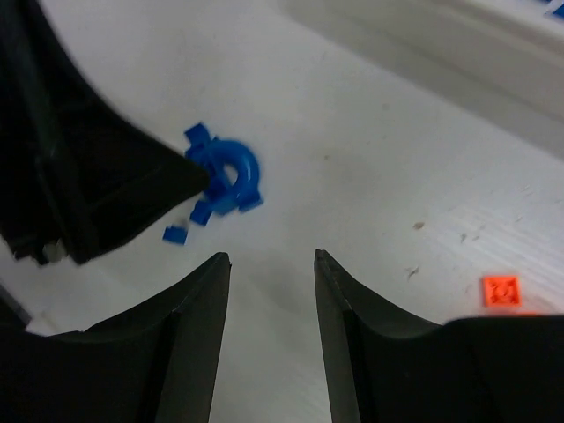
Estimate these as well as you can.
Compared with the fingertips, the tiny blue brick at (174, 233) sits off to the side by 6.6cm left.
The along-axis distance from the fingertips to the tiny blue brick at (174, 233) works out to 5.6cm.
